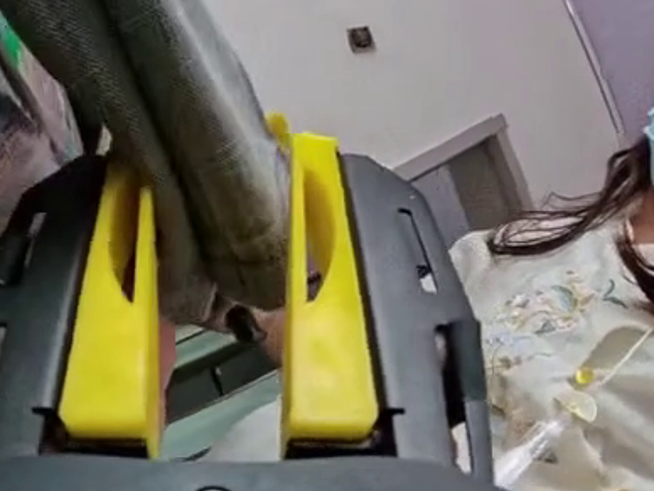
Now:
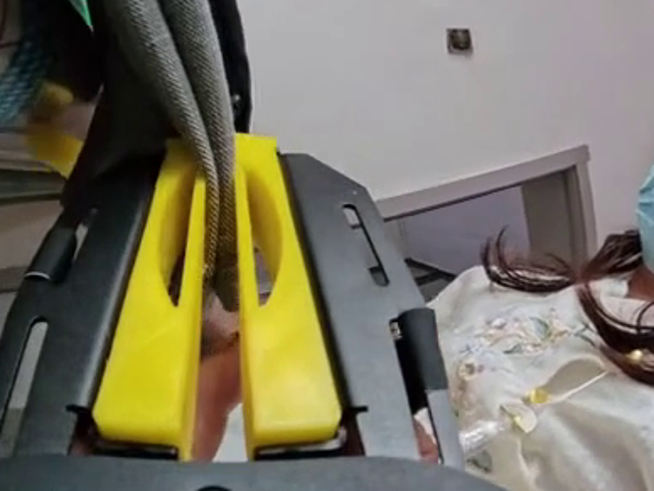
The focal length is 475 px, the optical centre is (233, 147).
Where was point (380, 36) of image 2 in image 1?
[282, 48]
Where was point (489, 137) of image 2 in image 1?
[406, 126]
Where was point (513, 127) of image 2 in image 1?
[426, 112]
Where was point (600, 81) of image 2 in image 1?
[500, 52]
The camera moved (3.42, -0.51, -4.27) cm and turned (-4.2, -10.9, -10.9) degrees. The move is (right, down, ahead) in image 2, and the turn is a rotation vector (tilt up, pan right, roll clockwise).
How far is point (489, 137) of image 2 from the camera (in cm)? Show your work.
Same point in image 1: (406, 126)
Lens distortion: too large to triangulate
Estimated depth ≈ 154.2 cm
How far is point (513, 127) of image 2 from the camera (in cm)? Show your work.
Same point in image 1: (426, 112)
Lens distortion: too large to triangulate
Estimated depth ≈ 155.3 cm
